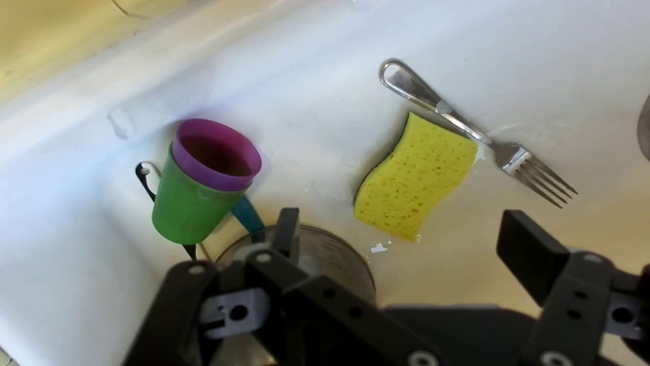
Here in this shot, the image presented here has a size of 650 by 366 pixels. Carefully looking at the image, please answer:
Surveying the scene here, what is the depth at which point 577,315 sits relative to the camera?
0.084 meters

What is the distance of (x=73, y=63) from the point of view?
0.600 feet

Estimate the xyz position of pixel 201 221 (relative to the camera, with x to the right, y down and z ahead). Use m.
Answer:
(-0.114, 0.033, 0.336)

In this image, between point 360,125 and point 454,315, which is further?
point 360,125

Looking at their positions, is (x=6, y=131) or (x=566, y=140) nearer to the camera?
(x=6, y=131)

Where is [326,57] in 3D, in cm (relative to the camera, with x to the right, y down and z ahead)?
(-0.1, -11.2, 32.8)

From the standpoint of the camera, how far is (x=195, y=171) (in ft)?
0.986

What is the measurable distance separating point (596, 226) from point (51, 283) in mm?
512

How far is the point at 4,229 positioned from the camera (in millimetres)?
284

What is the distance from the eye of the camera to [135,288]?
37.6cm

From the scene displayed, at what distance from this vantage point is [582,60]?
0.325 meters

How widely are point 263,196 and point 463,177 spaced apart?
19.8cm

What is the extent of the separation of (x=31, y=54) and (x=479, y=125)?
0.329 m

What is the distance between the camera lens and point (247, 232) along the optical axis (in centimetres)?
40.0

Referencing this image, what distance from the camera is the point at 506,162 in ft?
1.168

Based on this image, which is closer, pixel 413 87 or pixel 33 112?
pixel 33 112

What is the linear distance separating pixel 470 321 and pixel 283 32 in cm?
28.4
